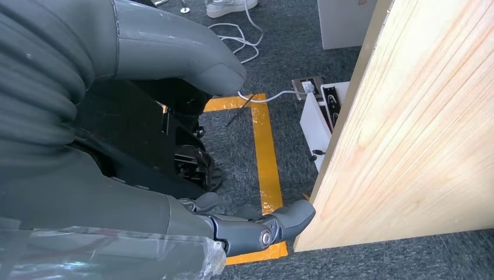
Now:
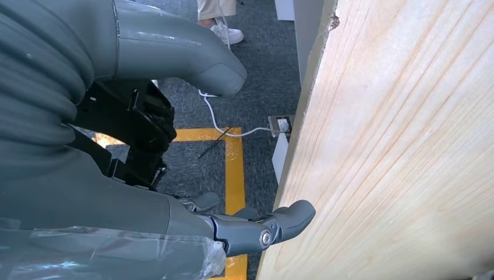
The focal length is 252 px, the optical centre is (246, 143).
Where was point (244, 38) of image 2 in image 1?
[258, 2]
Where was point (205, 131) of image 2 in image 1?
[230, 100]
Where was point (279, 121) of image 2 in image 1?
[304, 84]
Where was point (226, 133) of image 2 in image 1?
[251, 100]
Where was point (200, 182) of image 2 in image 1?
[230, 149]
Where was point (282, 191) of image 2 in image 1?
[346, 117]
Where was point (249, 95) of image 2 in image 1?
[270, 61]
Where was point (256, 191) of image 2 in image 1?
[286, 154]
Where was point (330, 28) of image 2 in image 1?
out of view
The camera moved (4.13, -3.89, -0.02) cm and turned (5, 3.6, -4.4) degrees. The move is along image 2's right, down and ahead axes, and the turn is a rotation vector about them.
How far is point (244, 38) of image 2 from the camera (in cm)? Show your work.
Same point in image 1: (258, 2)
Lens distortion: small
Without the rotation = (258, 2) rotated by (-5, -3.6, 4.4) degrees = (251, 31)
Shift in x = 251 − 244 = 7 px, too small to triangulate
Estimated depth ≈ 129.6 cm
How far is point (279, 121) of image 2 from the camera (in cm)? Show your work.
Same point in image 1: (304, 84)
Lens distortion: small
Without the rotation = (304, 84) rotated by (-5, -3.6, 4.4) degrees = (290, 111)
Shift in x = 290 − 279 = 11 px
Pixels from centre = 290 − 246 = 44 px
Depth = (focal length × move right − pixels from centre × move ahead) ÷ shift = (252 × 4.13 − 44 × (-0.02)) ÷ 11 = (1040.76 − (-0.88)) ÷ 11 = 1041.64 ÷ 11 = 94.7 cm
